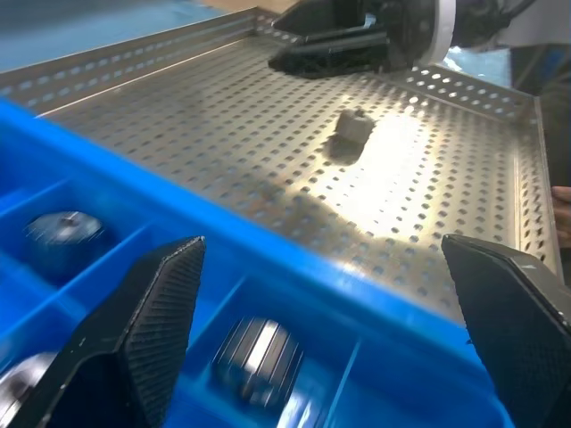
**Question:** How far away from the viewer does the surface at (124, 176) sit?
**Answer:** approx. 17.1 cm

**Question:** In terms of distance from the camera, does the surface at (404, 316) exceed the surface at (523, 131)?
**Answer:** no

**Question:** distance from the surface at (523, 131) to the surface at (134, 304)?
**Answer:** approx. 48.5 cm

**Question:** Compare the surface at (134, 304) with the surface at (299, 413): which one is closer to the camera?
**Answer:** the surface at (134, 304)

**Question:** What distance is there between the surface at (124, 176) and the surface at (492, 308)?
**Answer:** approx. 16.2 cm

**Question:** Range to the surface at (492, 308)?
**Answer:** approx. 7.9 cm

